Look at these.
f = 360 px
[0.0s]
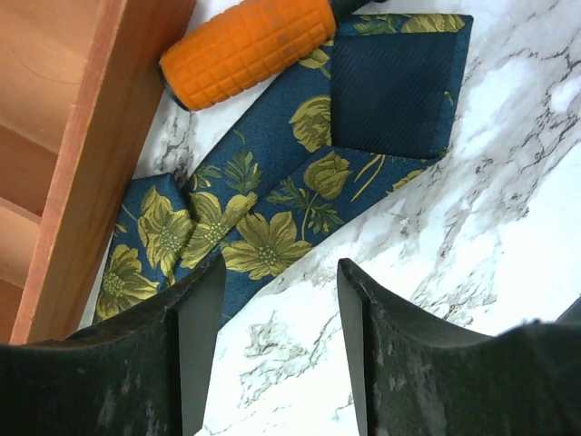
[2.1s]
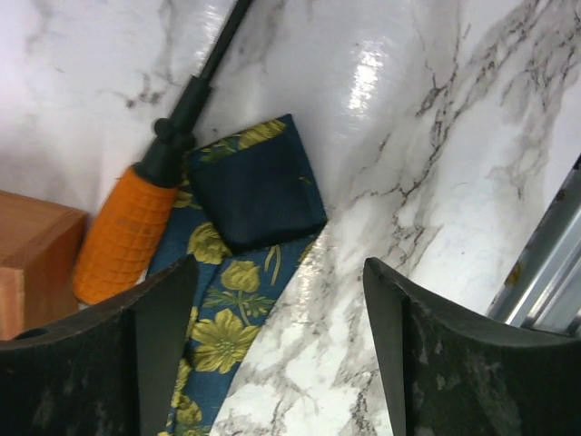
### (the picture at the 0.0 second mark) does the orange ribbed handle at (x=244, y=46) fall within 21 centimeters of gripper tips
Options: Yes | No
Yes

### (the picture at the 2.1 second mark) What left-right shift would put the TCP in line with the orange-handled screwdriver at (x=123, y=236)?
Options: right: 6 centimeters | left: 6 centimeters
left: 6 centimeters

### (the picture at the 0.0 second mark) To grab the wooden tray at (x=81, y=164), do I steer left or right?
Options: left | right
left

